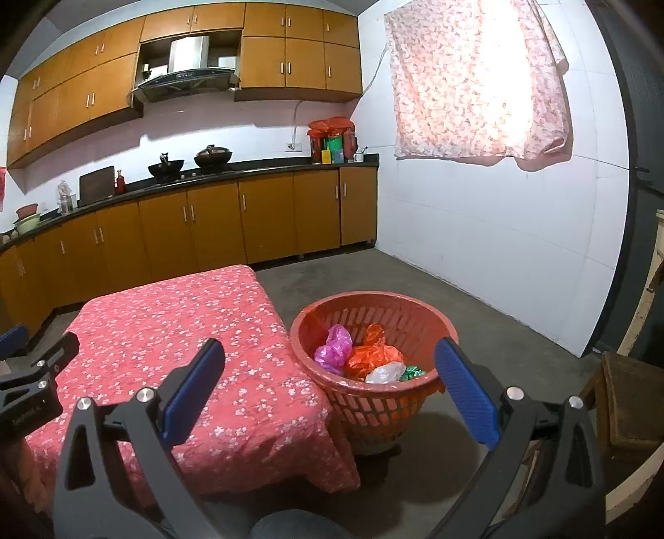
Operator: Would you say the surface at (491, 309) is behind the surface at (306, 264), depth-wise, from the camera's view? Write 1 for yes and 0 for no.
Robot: 0
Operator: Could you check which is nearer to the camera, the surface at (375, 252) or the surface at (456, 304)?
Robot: The surface at (456, 304), I think.
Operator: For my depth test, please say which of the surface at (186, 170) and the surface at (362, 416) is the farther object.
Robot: Probably the surface at (186, 170).
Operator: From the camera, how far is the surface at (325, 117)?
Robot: 2.22 meters.
